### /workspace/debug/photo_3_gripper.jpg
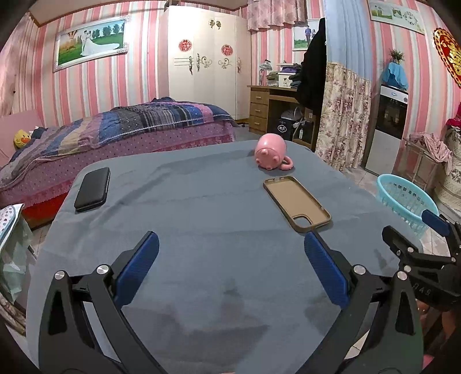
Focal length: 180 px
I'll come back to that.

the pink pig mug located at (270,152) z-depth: 39.8 centimeters
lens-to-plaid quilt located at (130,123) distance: 100.0 centimeters
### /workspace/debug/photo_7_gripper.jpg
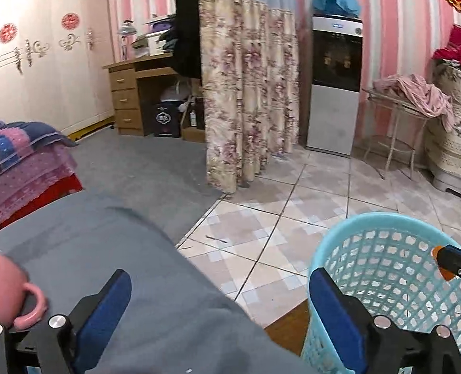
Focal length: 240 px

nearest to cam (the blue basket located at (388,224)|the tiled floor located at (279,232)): the blue basket
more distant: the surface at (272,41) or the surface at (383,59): the surface at (383,59)
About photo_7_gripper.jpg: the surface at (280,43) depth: 116.7 centimeters
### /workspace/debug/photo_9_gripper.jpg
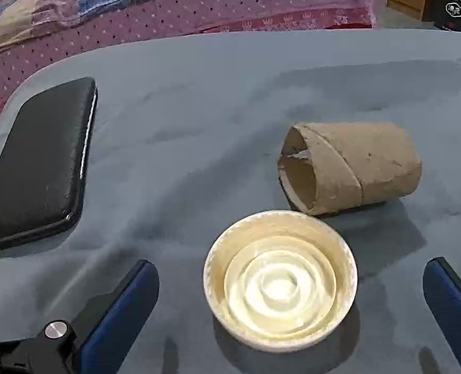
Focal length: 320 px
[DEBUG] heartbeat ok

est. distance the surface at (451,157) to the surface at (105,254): 21.1 centimeters
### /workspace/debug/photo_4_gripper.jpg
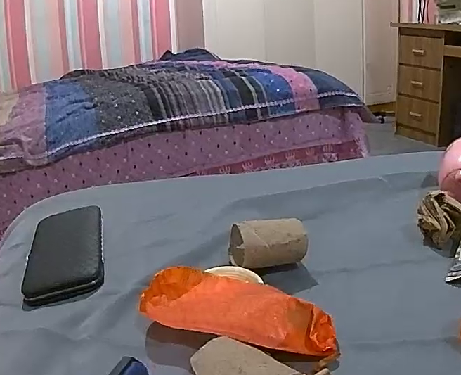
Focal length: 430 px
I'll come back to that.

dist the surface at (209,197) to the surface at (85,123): 80.5 centimeters
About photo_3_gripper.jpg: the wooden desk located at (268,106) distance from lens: 226.0 centimeters
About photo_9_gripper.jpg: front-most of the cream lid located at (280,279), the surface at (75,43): the cream lid located at (280,279)
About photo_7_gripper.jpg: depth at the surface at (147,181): 140.5 centimeters
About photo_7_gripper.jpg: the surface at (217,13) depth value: 76.4 centimeters
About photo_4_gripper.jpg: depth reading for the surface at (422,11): 267.9 centimeters
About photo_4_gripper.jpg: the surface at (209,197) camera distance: 50.1 centimeters
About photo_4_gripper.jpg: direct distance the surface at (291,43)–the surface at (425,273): 269.4 centimeters
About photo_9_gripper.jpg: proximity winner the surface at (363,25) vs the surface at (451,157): the surface at (451,157)
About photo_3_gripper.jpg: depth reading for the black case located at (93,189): 31.1 centimeters
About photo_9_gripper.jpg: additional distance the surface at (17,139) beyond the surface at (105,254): 6.2 centimeters
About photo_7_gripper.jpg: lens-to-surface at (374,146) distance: 167.3 centimeters
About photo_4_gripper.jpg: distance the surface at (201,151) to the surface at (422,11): 229.3 centimeters
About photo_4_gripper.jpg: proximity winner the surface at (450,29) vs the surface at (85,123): the surface at (85,123)
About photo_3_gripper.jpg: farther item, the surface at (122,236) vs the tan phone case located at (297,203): the tan phone case located at (297,203)
